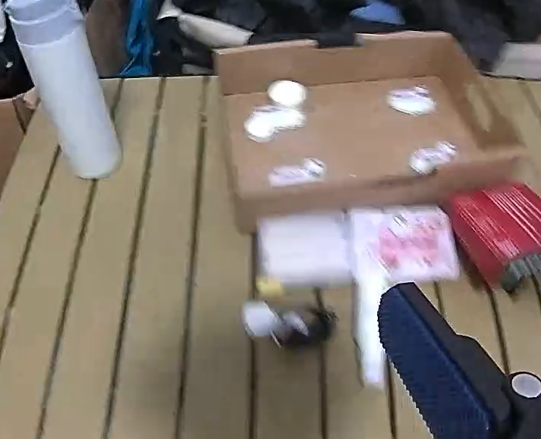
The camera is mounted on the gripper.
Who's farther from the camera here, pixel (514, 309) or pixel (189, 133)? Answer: pixel (189, 133)
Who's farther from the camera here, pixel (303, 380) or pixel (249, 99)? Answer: pixel (249, 99)
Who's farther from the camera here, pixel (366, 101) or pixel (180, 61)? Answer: pixel (180, 61)
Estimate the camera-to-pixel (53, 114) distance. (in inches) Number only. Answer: 16.3
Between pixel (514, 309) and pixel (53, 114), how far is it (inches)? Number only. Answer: 19.6
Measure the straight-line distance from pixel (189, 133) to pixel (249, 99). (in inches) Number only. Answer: 3.4
